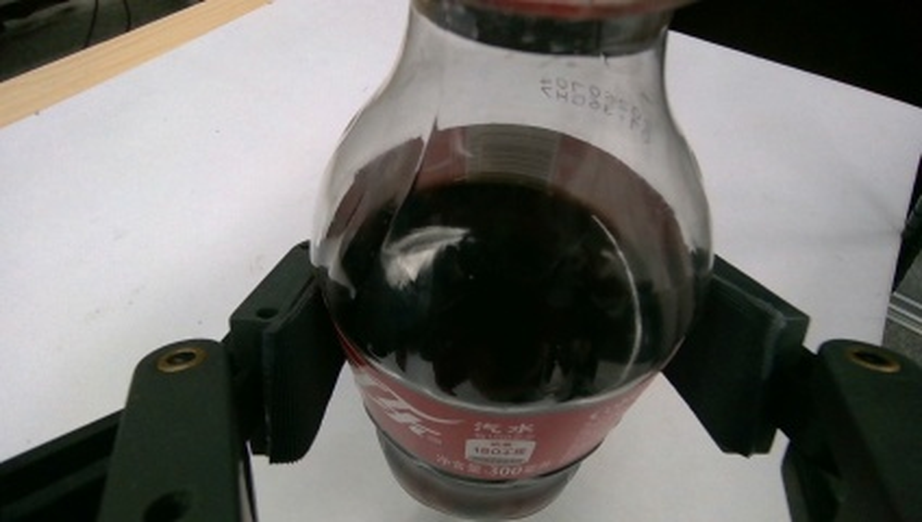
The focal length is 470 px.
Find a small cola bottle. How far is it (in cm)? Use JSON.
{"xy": [509, 253], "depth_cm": 6.3}
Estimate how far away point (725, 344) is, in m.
0.077
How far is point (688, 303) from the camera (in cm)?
7.3
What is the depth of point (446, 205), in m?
0.063
